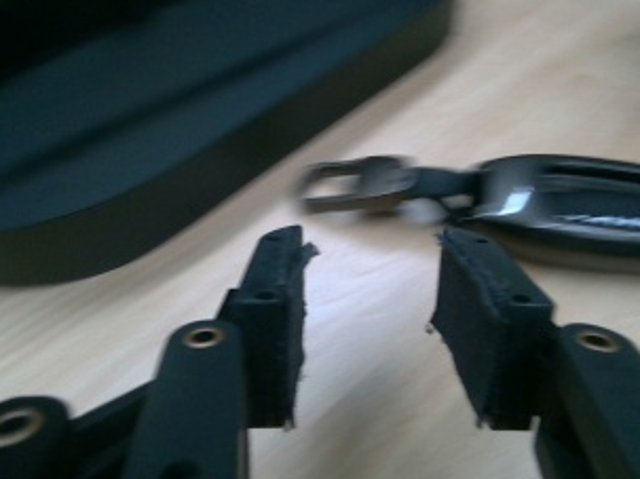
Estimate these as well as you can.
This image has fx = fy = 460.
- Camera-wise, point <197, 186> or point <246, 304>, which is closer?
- point <246, 304>
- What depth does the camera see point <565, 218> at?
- around 14.1 cm
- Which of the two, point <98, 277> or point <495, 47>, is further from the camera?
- point <495, 47>
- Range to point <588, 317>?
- around 13.9 cm
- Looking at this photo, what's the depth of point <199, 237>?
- around 16.5 cm
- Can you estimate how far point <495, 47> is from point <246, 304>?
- around 21.0 cm
